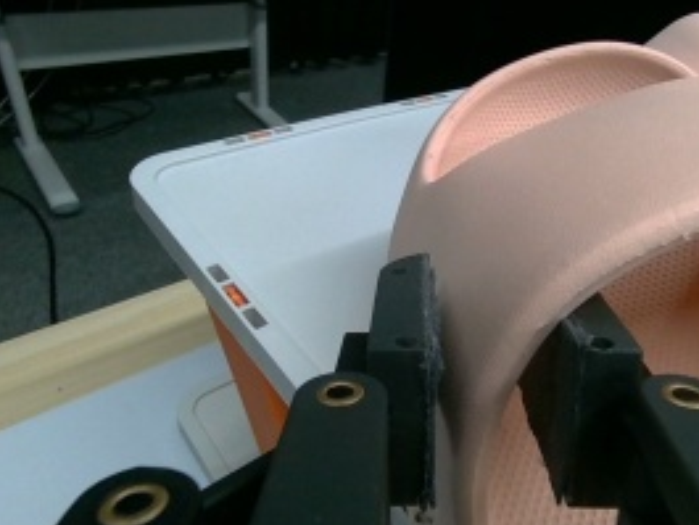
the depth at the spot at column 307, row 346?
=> 0.184 meters.
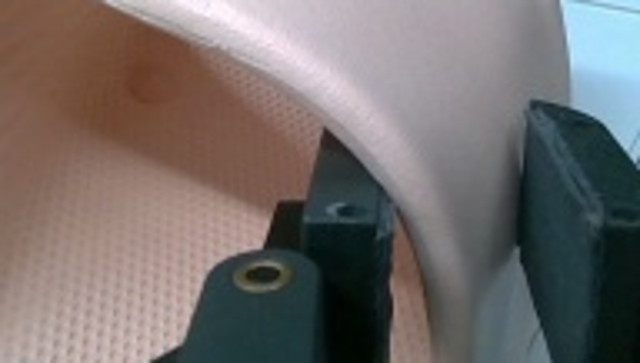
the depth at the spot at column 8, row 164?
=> 0.170 meters.
